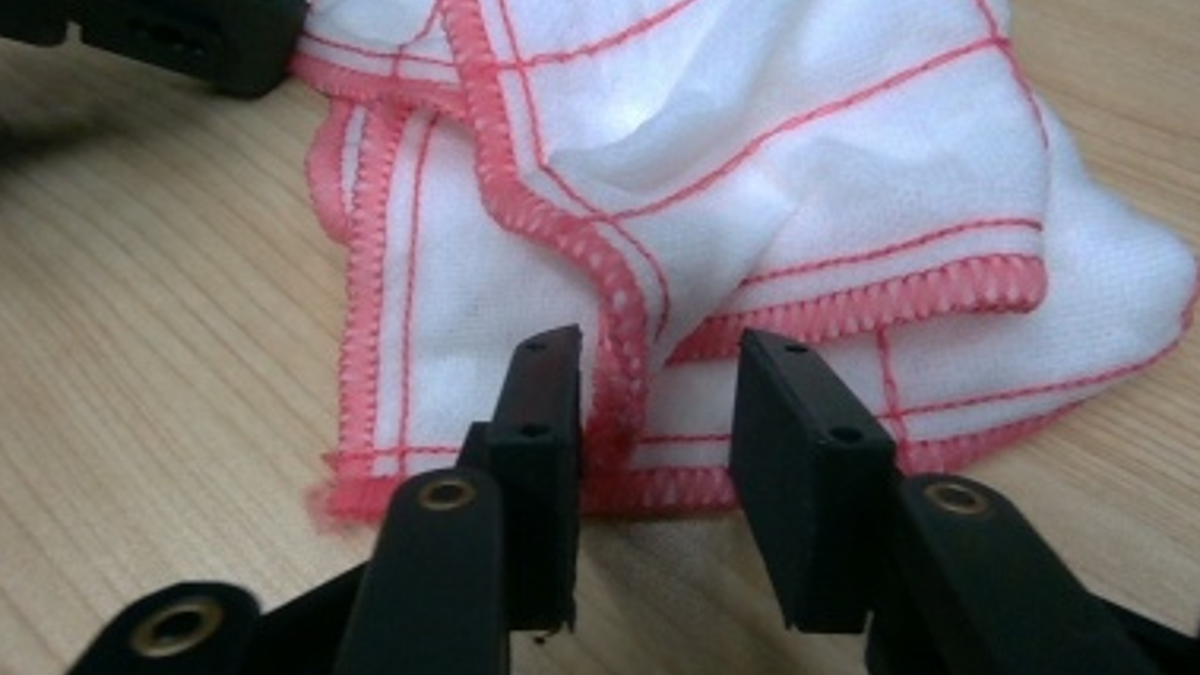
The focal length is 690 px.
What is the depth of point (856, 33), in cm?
11.4
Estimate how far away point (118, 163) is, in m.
0.157
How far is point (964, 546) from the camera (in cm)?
6.2
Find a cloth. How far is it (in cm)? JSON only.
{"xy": [688, 160], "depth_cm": 11.4}
